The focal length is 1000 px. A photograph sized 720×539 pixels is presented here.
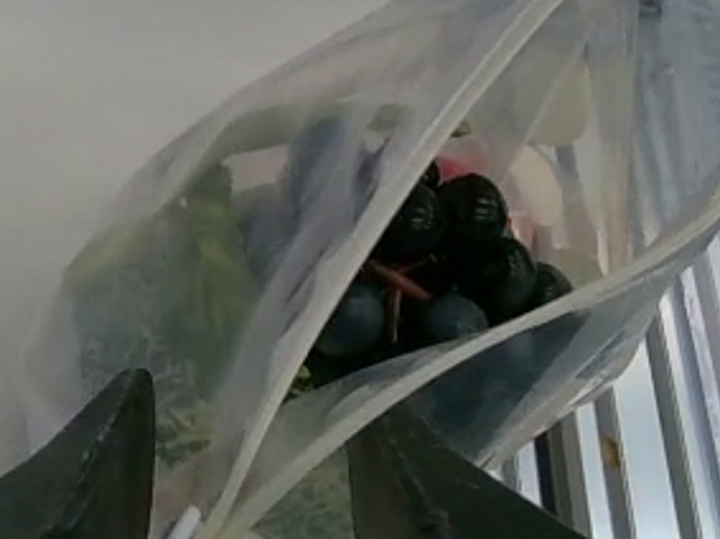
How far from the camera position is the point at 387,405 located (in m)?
0.132

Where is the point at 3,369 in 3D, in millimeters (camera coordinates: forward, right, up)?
(333, -123, -35)

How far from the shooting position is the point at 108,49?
0.406 metres

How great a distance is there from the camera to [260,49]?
17.09 inches

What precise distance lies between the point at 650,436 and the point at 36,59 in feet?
0.956

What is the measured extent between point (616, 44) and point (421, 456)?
0.407ft

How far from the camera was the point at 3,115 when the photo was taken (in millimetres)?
376

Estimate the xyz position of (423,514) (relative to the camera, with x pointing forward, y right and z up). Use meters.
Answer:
(0.094, 0.006, -0.023)

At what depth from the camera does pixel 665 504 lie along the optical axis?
40.0 centimetres

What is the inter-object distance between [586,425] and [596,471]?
19 mm

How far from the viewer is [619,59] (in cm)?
20.6

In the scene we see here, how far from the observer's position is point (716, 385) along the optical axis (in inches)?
17.08

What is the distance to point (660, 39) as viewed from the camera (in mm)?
196

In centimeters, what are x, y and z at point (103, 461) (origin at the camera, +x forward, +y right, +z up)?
(10.6, -2.8, -2.1)

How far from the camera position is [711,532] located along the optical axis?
40.1 centimetres
